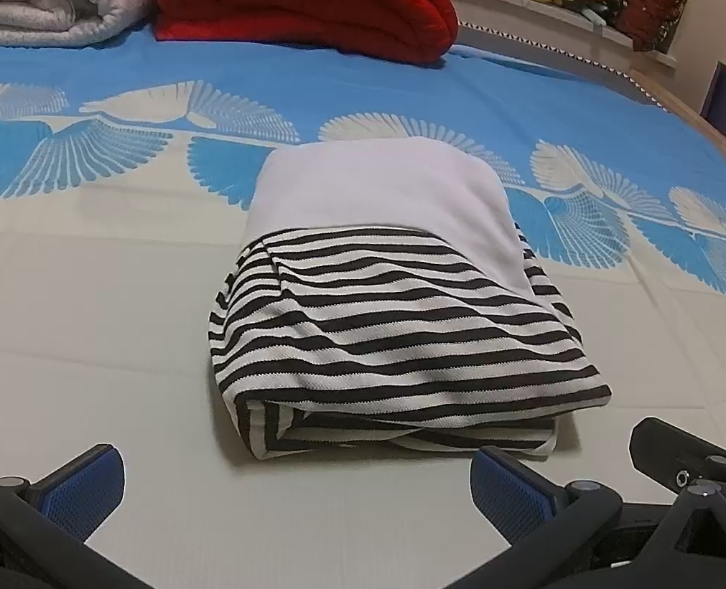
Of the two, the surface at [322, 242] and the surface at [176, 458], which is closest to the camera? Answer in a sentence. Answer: Out of the surface at [322, 242] and the surface at [176, 458], closest to the camera is the surface at [176, 458].
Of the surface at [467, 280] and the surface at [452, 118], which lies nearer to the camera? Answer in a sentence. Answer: Looking at the surface at [467, 280] and the surface at [452, 118], the camera sits closer to the surface at [467, 280].
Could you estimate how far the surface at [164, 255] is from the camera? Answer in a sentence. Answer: In this image, the depth of the surface at [164, 255] is roughly 41.9cm.
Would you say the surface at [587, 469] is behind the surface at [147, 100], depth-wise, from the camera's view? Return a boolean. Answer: False
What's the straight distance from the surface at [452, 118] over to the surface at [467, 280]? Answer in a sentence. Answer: The surface at [467, 280] lies at a distance from the surface at [452, 118] of about 51.7cm.
